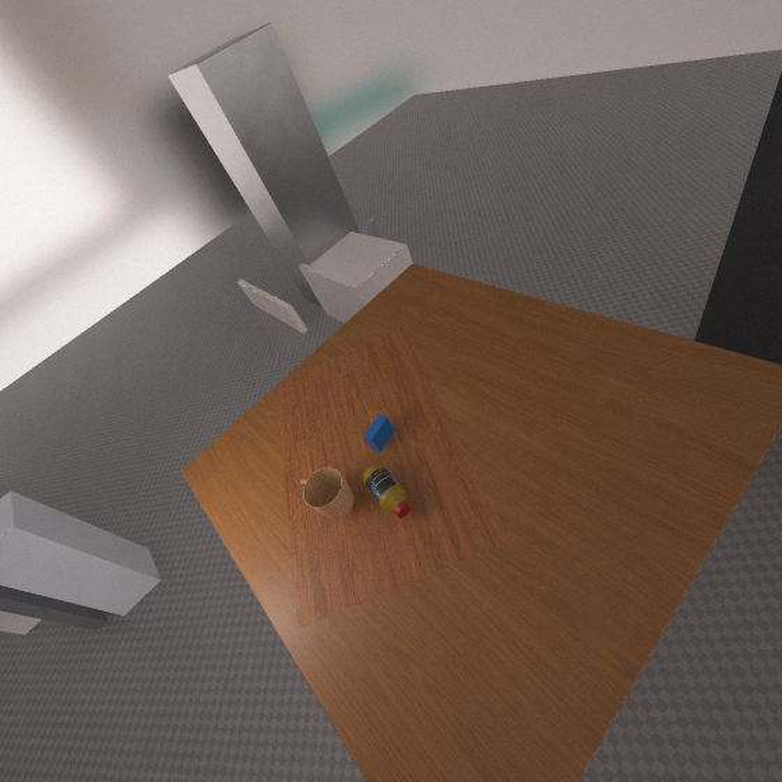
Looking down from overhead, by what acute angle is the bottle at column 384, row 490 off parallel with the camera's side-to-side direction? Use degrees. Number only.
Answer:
54
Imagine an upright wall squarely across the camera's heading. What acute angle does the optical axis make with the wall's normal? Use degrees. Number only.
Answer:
46
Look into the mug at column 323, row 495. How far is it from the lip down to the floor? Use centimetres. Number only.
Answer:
7.2
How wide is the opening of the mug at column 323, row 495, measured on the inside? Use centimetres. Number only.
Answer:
8.5
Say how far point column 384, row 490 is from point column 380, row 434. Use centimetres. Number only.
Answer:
14.7
